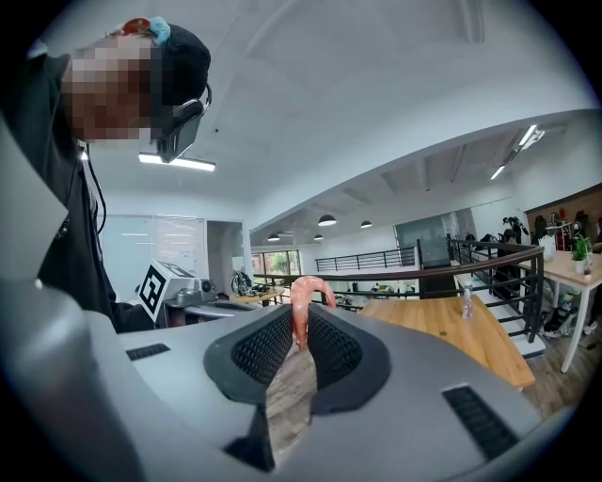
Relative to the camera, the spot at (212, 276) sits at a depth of 15.5ft.
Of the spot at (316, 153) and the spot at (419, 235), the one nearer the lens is the spot at (316, 153).
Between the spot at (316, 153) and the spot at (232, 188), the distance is 7.1ft.
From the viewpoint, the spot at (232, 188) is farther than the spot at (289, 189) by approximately 2.6ft.
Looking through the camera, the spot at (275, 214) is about 8.2ft away.
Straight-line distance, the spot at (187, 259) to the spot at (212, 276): 9.5ft.
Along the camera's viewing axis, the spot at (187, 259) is 7.4ft out.
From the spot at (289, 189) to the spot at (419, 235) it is 17.7ft.
